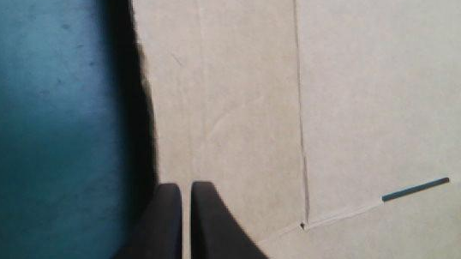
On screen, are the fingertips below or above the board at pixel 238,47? In the camera image, the fingertips are below the board at pixel 238,47.
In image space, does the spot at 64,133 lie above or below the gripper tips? In the shot, the spot at 64,133 is above the gripper tips.
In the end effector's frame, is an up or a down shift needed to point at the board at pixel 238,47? It's up in the gripper's frame.
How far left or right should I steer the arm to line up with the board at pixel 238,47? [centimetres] Something like 2.8 centimetres right.
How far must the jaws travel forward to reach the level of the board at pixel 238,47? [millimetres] Still 113 millimetres.
